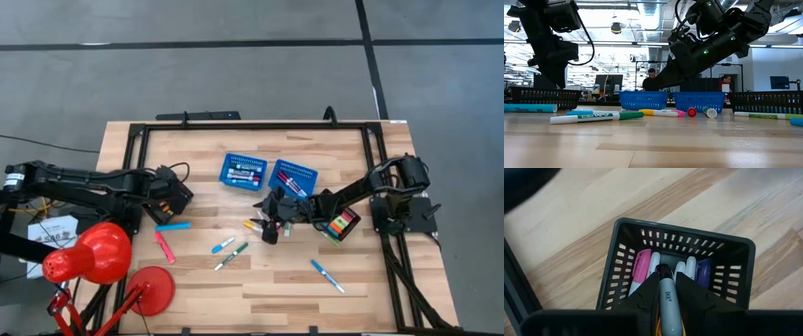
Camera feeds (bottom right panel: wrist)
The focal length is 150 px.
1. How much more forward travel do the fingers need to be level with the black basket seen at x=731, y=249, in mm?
30 mm
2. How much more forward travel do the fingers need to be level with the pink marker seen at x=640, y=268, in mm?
51 mm
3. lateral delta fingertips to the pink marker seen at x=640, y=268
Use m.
Left 0.026 m
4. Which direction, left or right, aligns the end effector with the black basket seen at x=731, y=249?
Right
